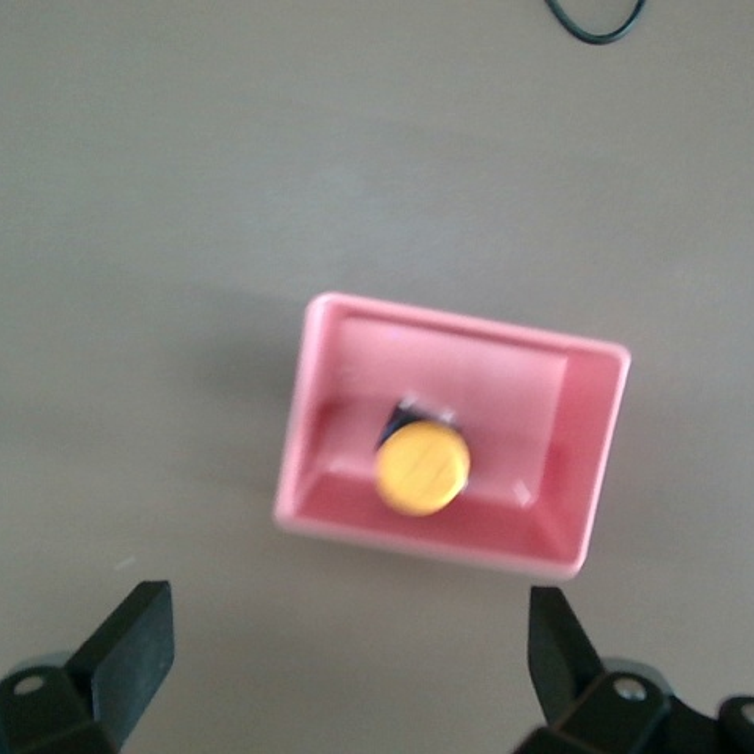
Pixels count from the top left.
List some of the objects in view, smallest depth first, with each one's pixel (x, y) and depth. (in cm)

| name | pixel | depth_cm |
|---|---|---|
| yellow-capped bottle | [421, 461] | 26.0 |
| pink plastic tray | [536, 410] | 34.3 |

